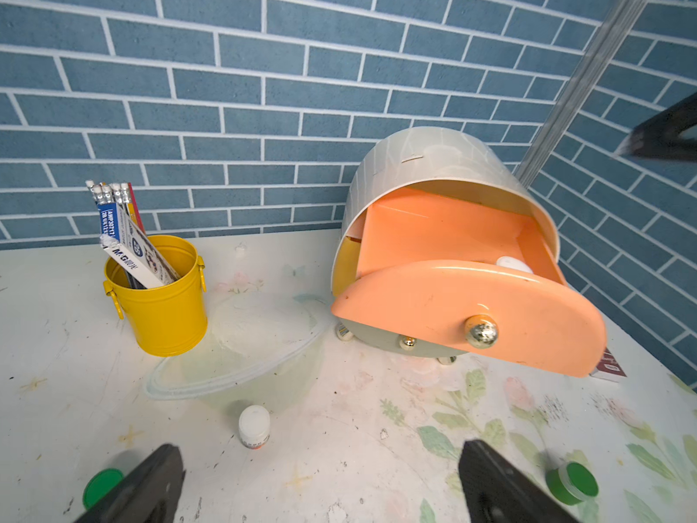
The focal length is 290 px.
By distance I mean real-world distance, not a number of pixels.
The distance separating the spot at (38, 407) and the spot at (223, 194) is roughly 14.7 in.
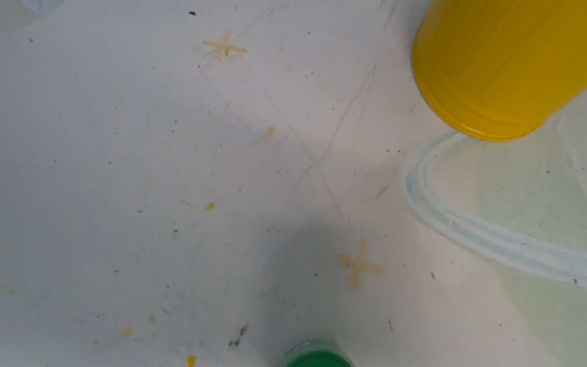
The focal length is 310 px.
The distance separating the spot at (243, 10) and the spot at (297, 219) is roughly 4.8 in.
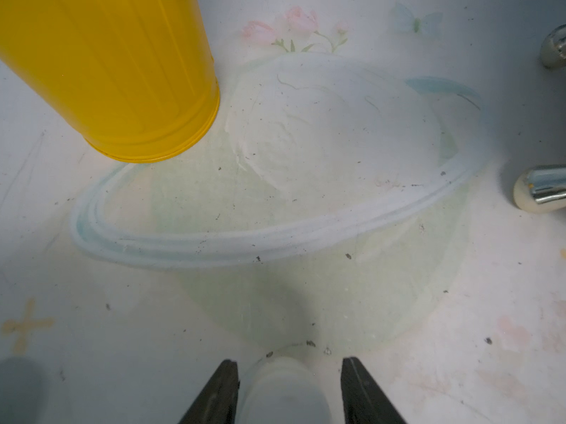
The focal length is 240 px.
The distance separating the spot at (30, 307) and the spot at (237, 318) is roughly 4.1 in.
